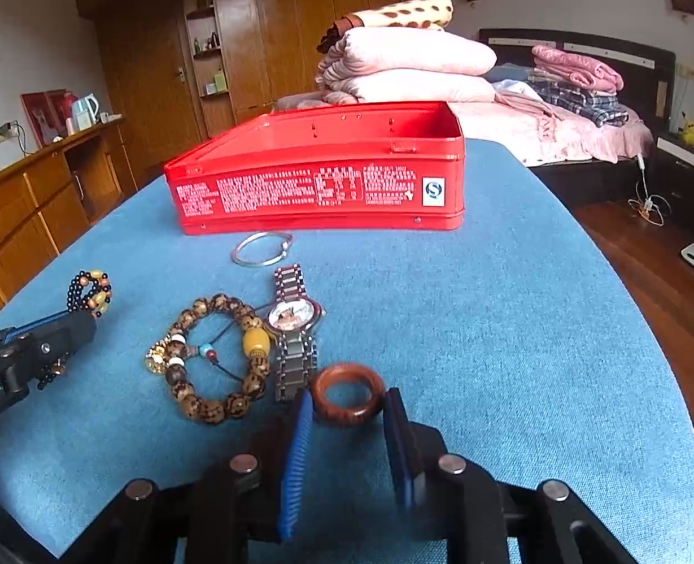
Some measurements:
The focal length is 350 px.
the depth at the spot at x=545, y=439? 4.3 inches
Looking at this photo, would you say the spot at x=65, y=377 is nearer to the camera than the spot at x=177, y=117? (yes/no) Yes
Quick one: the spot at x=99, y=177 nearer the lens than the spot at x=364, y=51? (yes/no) No
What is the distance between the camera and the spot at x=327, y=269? 8.7 inches
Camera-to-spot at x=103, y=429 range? 5.2 inches
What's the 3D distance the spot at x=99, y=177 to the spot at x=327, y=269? 81.9 inches
